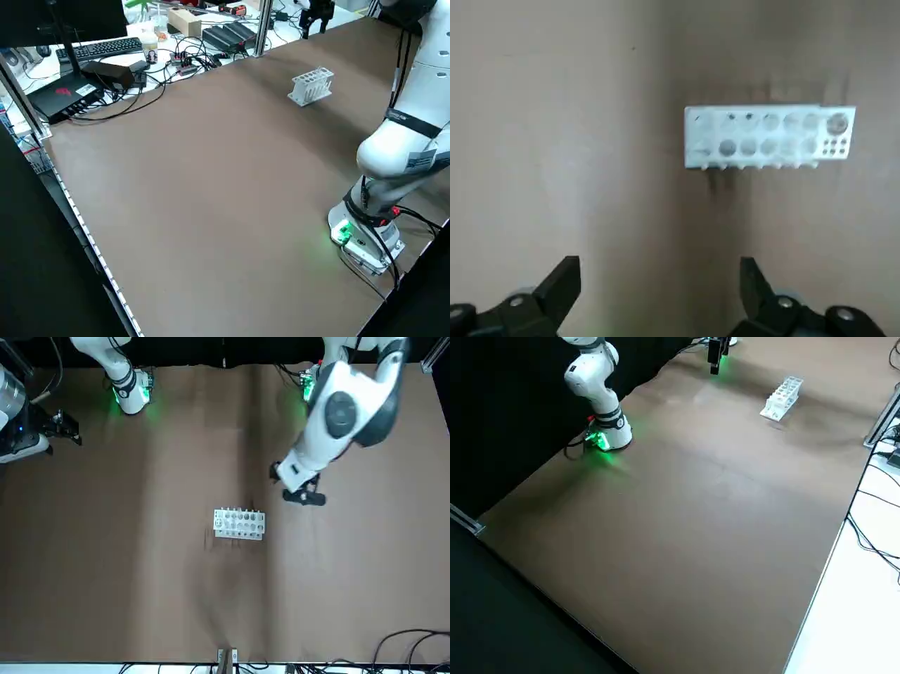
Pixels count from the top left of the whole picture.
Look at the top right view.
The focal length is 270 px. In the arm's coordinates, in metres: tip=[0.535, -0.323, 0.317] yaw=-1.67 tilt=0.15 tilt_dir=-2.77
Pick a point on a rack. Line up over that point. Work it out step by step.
Rack: at (770, 137)
Going straight down, the gripper lands at: (661, 154)
Offset right in the image ≈ 0.147 m
Offset up in the image ≈ 0.040 m
Image right, in the arm's axes = (cos(yaw), sin(yaw)) = (cos(-1.67), sin(-1.67)) = (-0.099, -0.995)
Image up, in the arm's axes = (-sin(yaw), cos(yaw)) = (0.995, -0.099)
Move = offset right · image right + offset up · image up = 0.147 · (-0.099, -0.995) + 0.040 · (0.995, -0.099) = (0.025, -0.150) m
New position = tip + move = (0.535, -0.323) + (0.025, -0.150) = (0.560, -0.473) m
Length of the move = √(0.025² + (-0.150)²) = 0.152 m
Lined up before the move (within 0.02 m)? 0.152 ≥ 0.02, so no
